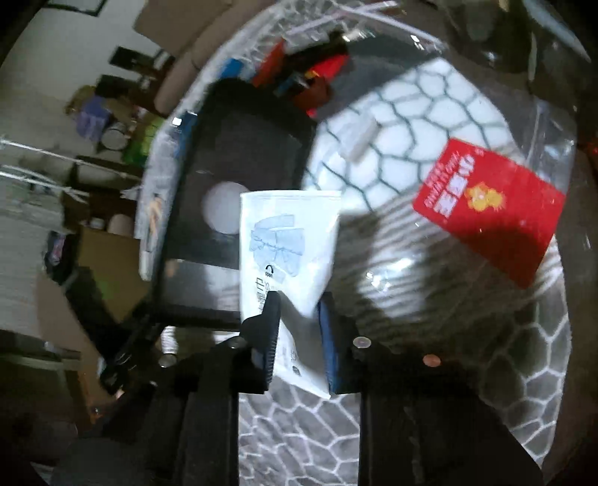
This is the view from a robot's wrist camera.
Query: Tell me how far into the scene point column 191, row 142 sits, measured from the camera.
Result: In this image, the depth of point column 191, row 142 is roughly 14.4cm.
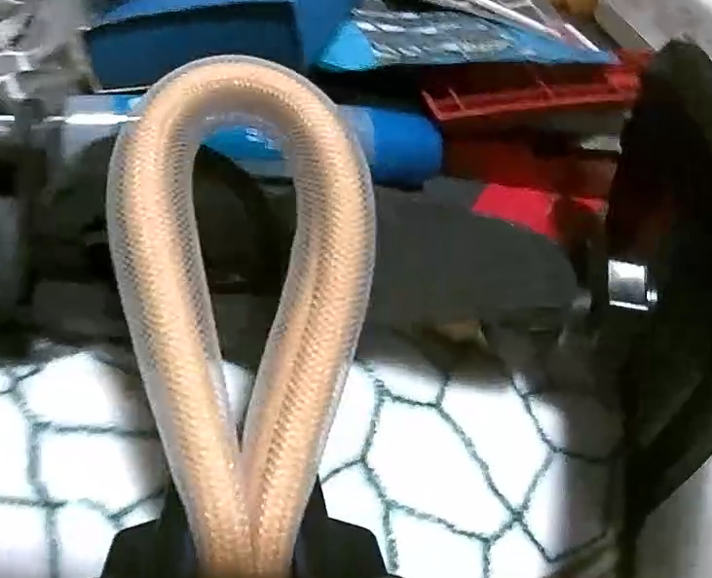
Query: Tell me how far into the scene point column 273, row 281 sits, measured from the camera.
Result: In this image, the depth of point column 273, row 281 is roughly 13.7cm.
